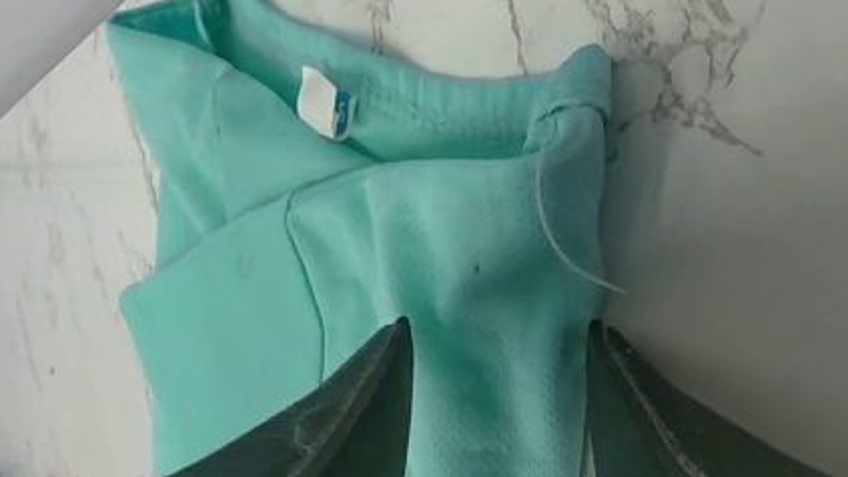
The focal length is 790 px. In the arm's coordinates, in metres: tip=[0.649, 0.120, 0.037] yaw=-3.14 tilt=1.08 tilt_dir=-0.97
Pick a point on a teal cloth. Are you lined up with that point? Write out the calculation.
Teal cloth: pixel (303, 239)
Where the gripper would land, going straight down: (515, 342)
Gap right in the picture ≈ -0.077 m
Gap up in the picture ≈ 0.017 m
Picture right, in the arm's axes = (cos(yaw), sin(yaw)) = (cos(-3.14), sin(-3.14)) = (-1.000, -0.002)
Picture up, in the arm's axes = (-sin(yaw), cos(yaw)) = (0.002, -1.000)
Move = gap right × picture right + gap up × picture up = -0.077 × (-1.000, -0.002) + 0.017 × (0.002, -1.000) = (0.077, -0.017) m
Goal = tip + move = (0.649, 0.120) + (0.077, -0.017) = (0.726, 0.103) m
Length of the move = √(0.077² + (-0.017)²) = 0.079 m
Lined up (within 0.02 m)? 0.079 ≥ 0.02, so no
